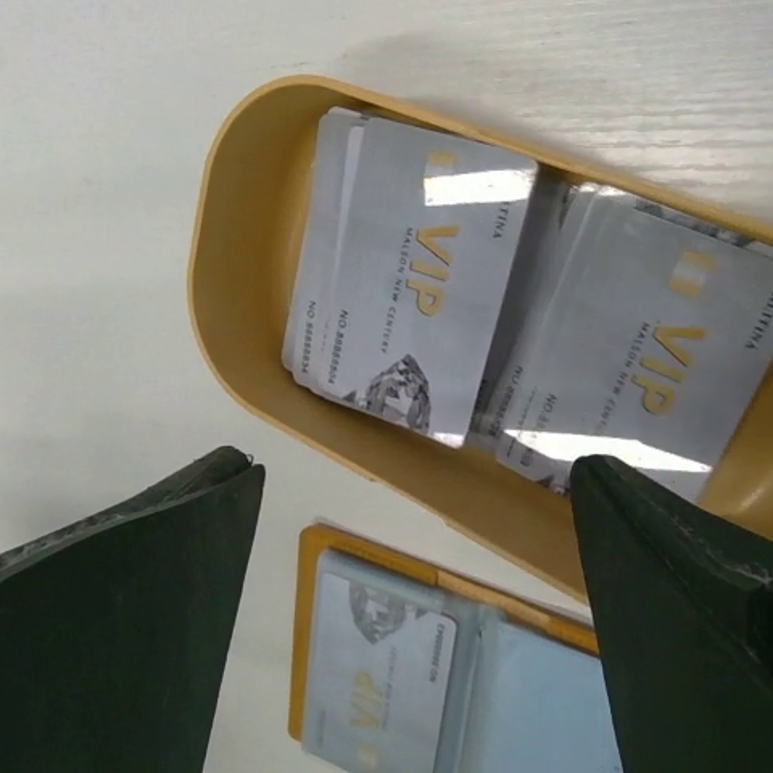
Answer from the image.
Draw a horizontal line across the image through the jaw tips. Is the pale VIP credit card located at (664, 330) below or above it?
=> Above.
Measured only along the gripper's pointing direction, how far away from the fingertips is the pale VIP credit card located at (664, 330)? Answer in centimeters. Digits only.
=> 5
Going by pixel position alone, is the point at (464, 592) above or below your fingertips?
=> Below.
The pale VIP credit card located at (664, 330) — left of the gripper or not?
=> No.
